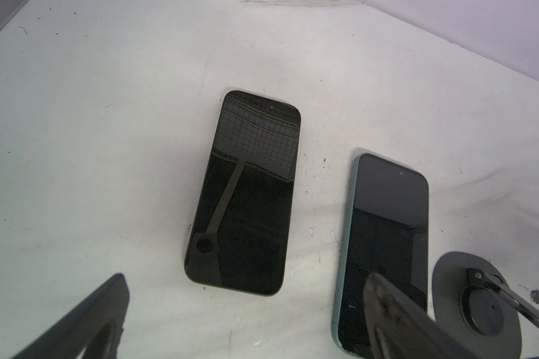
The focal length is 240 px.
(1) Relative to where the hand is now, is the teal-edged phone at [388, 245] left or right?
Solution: right
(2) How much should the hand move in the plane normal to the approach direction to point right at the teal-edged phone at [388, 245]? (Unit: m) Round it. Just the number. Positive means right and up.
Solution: (0.12, -0.06)
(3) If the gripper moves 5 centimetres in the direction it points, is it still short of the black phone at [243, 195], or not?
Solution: Yes.
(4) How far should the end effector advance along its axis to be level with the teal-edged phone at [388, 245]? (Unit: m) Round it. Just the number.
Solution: 0.08
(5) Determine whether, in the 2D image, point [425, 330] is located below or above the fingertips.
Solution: Below.
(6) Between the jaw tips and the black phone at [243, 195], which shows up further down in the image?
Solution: The jaw tips.
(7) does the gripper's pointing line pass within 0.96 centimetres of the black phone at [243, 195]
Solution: No.
